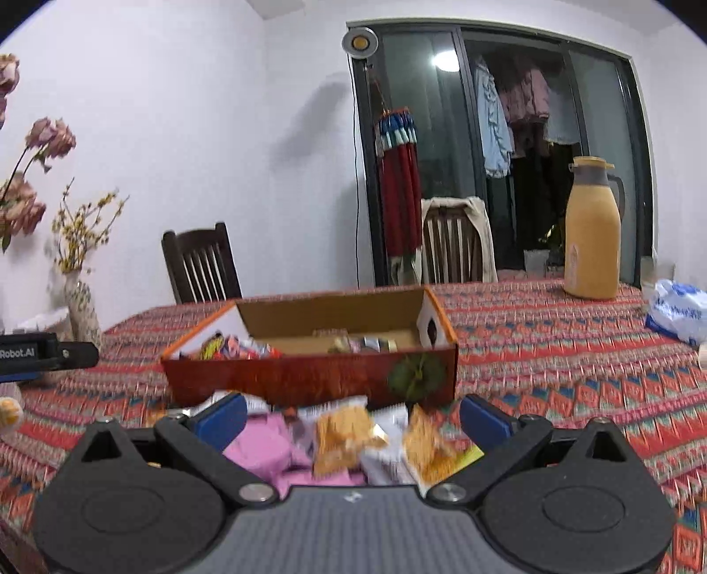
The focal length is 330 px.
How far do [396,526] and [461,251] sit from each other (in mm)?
1775

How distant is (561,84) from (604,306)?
2861mm

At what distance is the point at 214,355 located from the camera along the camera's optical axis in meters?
0.372

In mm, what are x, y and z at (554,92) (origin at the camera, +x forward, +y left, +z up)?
(1976, -1770, 2015)

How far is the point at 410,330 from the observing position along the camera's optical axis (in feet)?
1.711

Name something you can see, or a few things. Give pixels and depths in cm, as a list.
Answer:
- table (553, 353): 38.7 cm
- thermos jug (592, 230): 53.4 cm
- open red cardboard box (309, 380): 31.6 cm

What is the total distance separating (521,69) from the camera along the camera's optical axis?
197.4cm

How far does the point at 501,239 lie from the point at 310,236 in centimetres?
226.3

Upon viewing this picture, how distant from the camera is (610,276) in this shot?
21.44 inches

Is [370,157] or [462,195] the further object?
[462,195]

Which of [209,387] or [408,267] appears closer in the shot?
[209,387]

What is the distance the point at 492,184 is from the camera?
297.9cm

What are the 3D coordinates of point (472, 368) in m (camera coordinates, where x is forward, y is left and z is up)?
(0.386, -0.145, -0.062)

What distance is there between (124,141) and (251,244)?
3.166 ft

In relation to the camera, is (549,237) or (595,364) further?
(549,237)

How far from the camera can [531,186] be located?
121.76 inches

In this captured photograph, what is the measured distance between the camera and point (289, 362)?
30.9cm

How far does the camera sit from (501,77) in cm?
215.3
